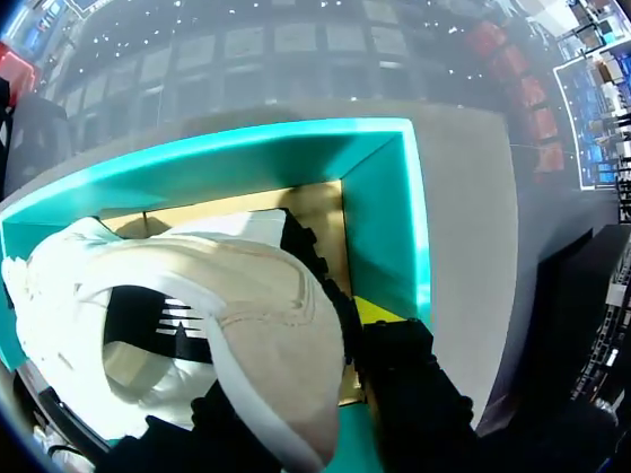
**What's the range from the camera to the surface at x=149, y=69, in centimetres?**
19.2 cm

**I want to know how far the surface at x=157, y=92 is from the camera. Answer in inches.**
7.8 in

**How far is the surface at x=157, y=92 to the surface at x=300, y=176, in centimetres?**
21.8 cm

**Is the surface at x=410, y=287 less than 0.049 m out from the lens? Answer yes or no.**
no

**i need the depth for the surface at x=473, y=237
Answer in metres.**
0.266 m

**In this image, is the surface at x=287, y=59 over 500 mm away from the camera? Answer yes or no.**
no

